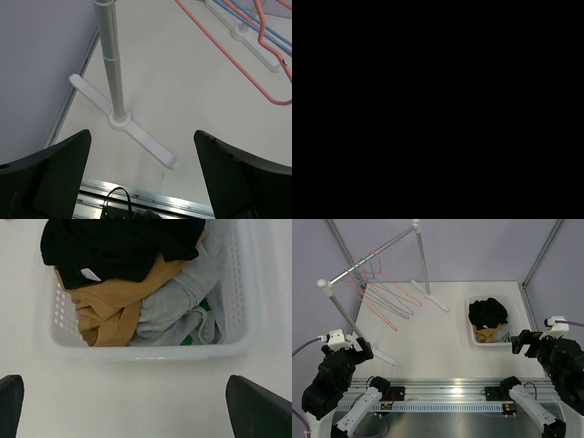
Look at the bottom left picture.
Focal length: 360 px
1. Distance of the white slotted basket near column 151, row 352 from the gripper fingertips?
0.283 meters
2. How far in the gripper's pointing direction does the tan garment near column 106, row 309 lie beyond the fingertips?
0.224 meters
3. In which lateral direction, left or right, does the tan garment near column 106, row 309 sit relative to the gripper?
left
